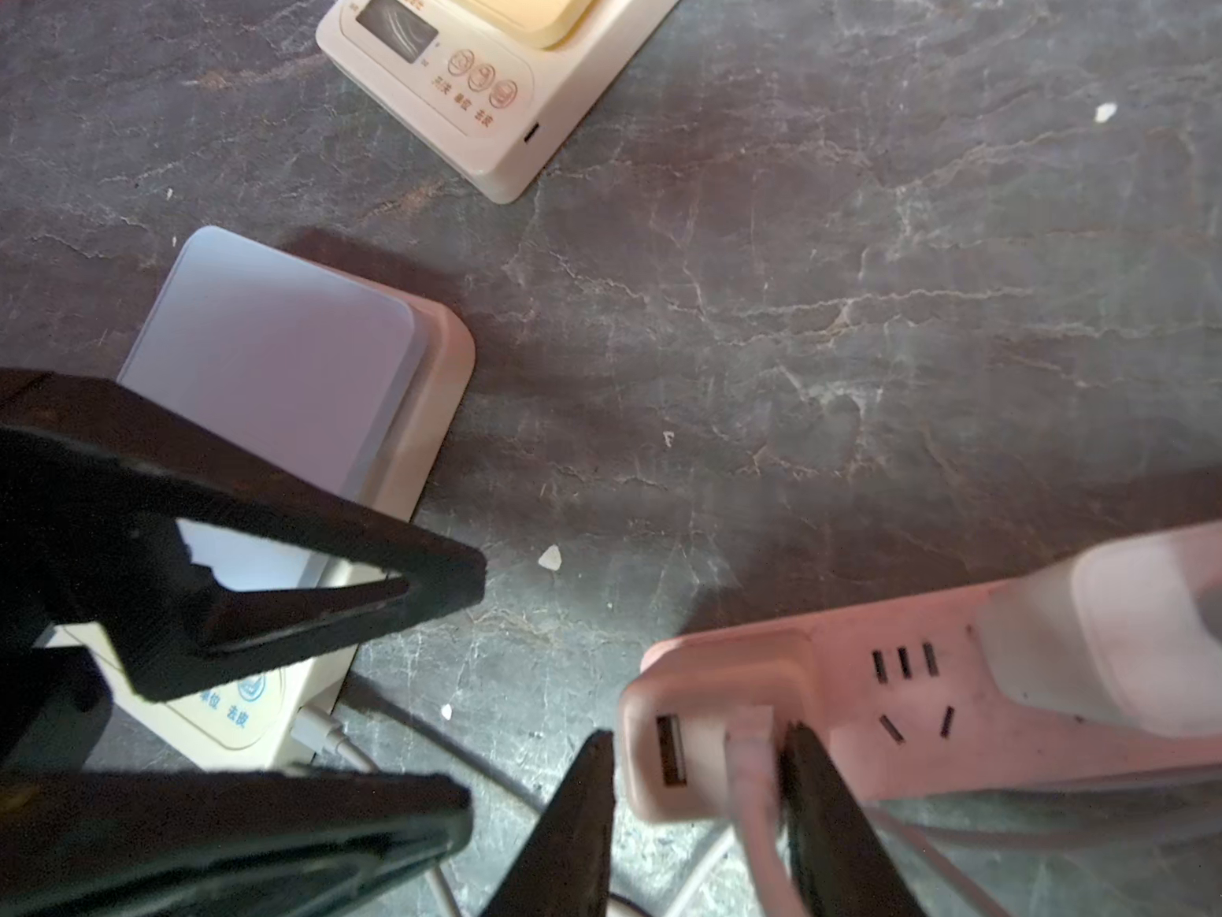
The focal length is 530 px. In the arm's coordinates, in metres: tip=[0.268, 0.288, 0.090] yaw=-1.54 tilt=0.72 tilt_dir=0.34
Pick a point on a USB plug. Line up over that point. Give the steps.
USB plug: pixel (748, 738)
Where the gripper would land: (701, 754)
Gap right in the image ≈ 0.011 m
Gap up in the image ≈ 0.008 m
Image right, in the arm's axes = (cos(yaw), sin(yaw)) = (cos(-1.54), sin(-1.54)) = (0.031, -1.000)
Image up, in the arm's axes = (-sin(yaw), cos(yaw)) = (1.000, 0.031)
Move = gap right × image right + gap up × image up = 0.011 × (0.031, -1.000) + 0.008 × (1.000, 0.031) = (0.008, -0.011) m
Target = tip + move = (0.268, 0.288) + (0.008, -0.011) = (0.276, 0.277) m
Distance to move = √(0.008² + (-0.011)²) = 0.014 m
Lined up to begin with (within 0.02 m)? 0.014 < 0.02, so yes
